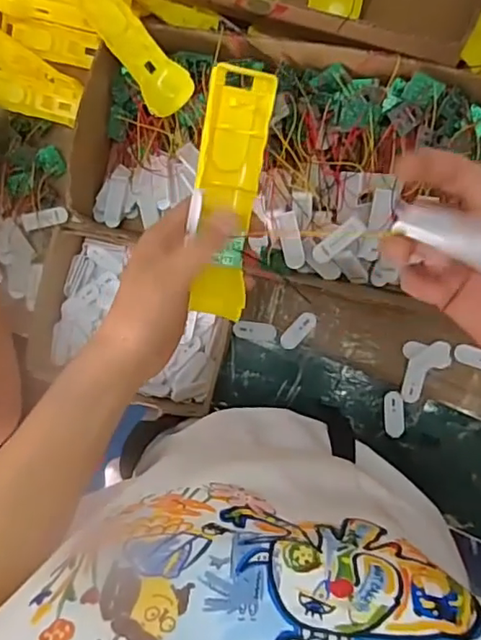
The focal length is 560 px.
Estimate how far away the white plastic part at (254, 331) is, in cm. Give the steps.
Edge pixels: (232, 330), (277, 336)
Real size ~ 5.3 cm
Apparent size = sqrt((277 - 232)**2 + (336 - 330)**2) = 45 px
Distance from the camera = focal length * real size / apparent size = 560 * 5.3 / 45 = 66.0 cm
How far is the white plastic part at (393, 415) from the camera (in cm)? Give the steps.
Edge pixels: (392, 391), (395, 439)
Real size ~ 5.4 cm
Apparent size = sqrt((395 - 392)**2 + (439 - 391)**2) = 48 px
Distance from the camera = focal length * real size / apparent size = 560 * 5.4 / 48 = 63.0 cm
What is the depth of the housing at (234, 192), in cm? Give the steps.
Edge pixels: (244, 66), (207, 314)
Real size ~ 16.3 cm
Apparent size = sqrt((244 - 207)**2 + (314 - 66)**2) = 251 px
Distance from the camera = focal length * real size / apparent size = 560 * 16.3 / 251 = 36.4 cm
